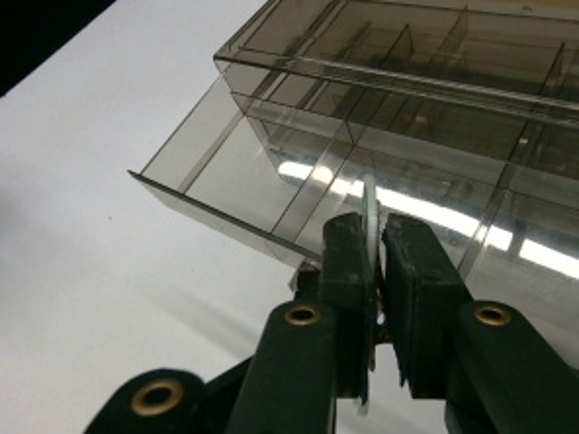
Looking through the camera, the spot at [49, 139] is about 0.428 metres away.
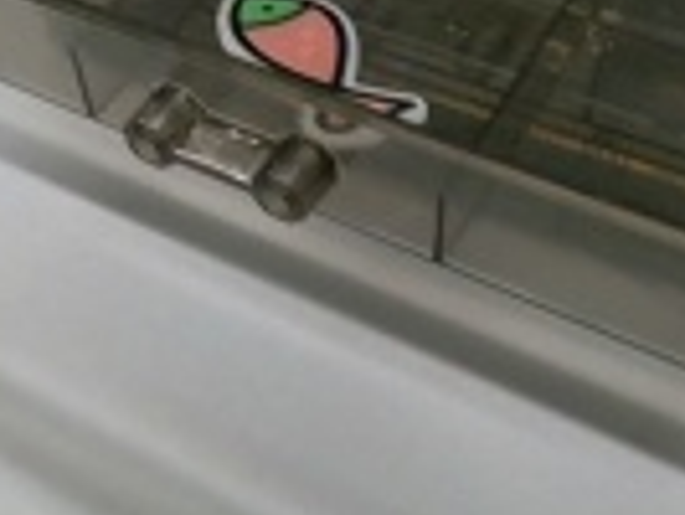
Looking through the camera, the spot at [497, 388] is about 0.250 metres away.
